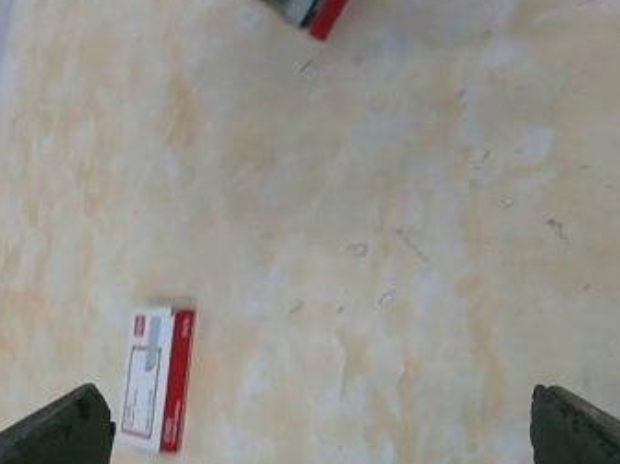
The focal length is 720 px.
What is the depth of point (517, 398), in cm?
22.8
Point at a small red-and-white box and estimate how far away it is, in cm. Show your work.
Location: (149, 424)
Edge pixels: (147, 450), (164, 308)
Apparent span = √((164 − 147)² + (450 − 308)²) = 143 px
Real span ≈ 6.8 cm
Depth = focal length × real span ÷ apparent span = 720 × 6.8 ÷ 143 = 34.2 cm
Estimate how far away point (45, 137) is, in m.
0.481
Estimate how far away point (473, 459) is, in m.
0.236
